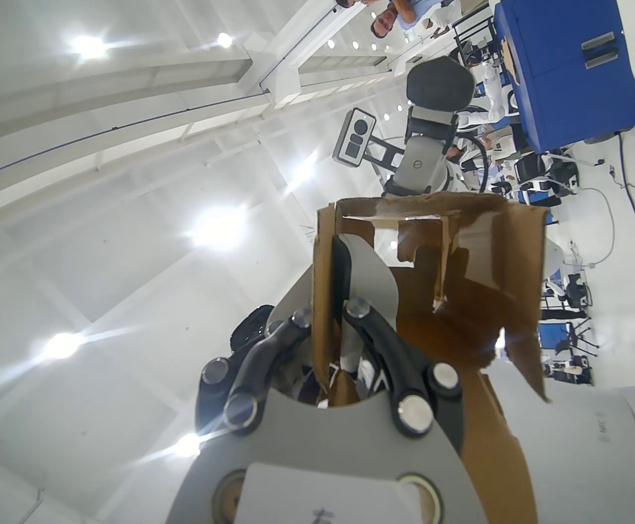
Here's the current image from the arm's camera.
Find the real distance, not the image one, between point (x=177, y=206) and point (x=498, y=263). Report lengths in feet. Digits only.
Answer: 14.0
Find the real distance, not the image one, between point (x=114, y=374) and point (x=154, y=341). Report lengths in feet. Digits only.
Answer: 2.0
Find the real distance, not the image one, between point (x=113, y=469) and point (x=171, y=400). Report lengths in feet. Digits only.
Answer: 3.6
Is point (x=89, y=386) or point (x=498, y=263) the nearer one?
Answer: point (x=498, y=263)
